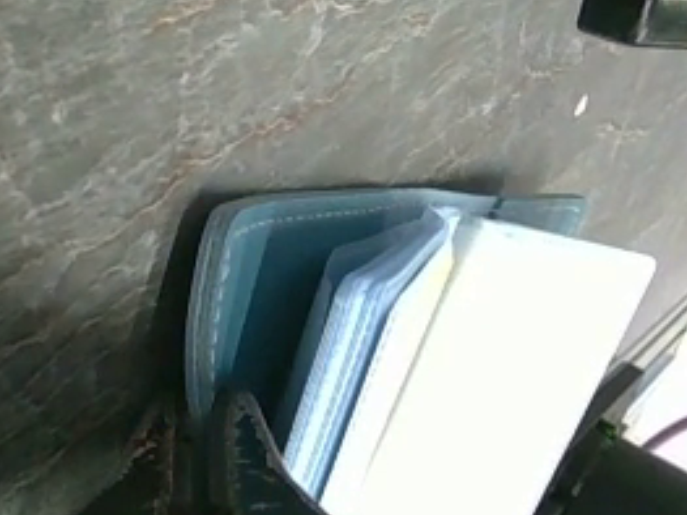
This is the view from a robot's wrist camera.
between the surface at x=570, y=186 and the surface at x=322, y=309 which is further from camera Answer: surface at x=570, y=186
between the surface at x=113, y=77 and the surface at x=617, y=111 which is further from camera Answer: surface at x=617, y=111
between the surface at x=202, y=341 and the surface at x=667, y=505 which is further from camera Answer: surface at x=667, y=505
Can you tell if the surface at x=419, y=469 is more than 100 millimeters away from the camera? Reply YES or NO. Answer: YES
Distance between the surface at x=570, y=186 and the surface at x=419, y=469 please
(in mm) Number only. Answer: 120
